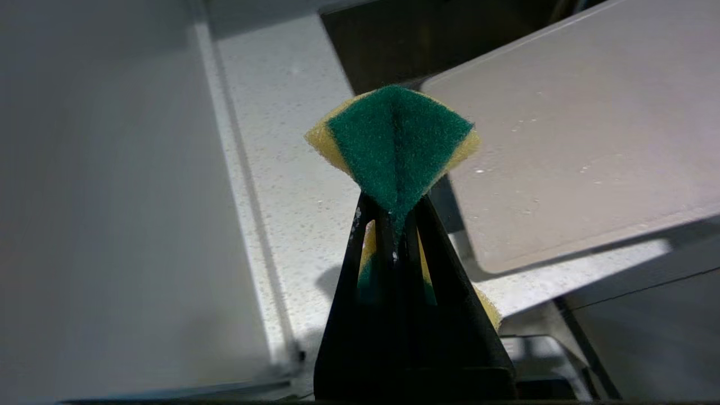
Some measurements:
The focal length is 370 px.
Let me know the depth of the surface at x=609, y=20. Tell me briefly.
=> The estimated depth of the surface at x=609, y=20 from the camera is 36.5 centimetres.
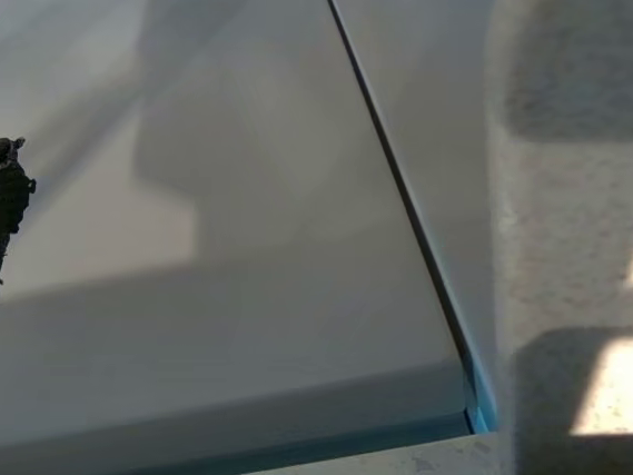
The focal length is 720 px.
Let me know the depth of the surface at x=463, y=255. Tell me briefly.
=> The estimated depth of the surface at x=463, y=255 from the camera is 22.7 centimetres.
